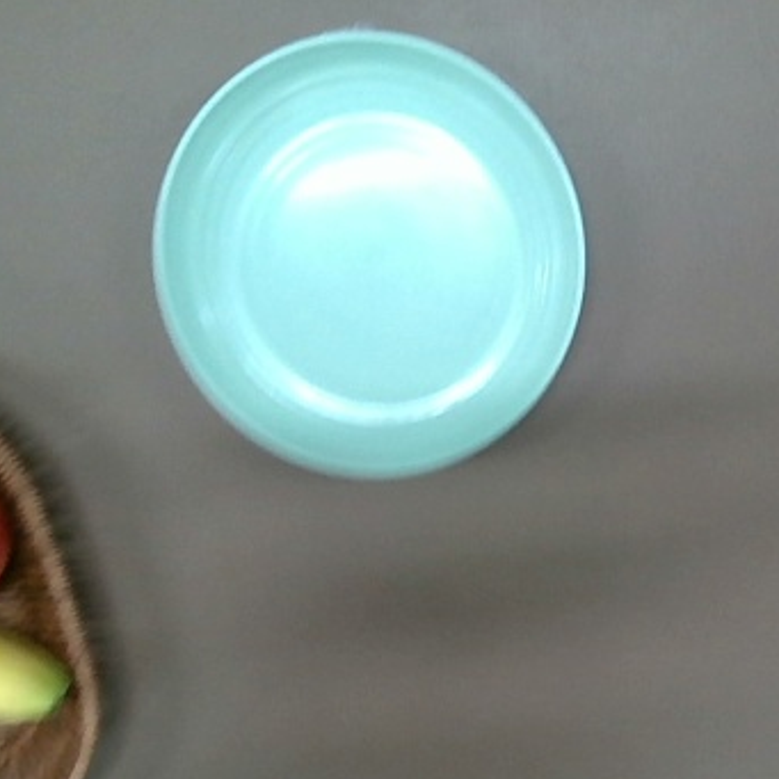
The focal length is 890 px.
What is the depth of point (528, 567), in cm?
47.4
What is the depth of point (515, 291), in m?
0.428
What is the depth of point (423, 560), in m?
0.472
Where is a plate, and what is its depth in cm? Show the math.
Pixel: (368, 247)
Opposite edges: (368, 30), (368, 478)
Apparent size = 478 - 30 = 448 px
Real size ≈ 20.3 cm
Depth = focal length · real size / apparent size = 890 · 20.3 / 448 = 40.3 cm
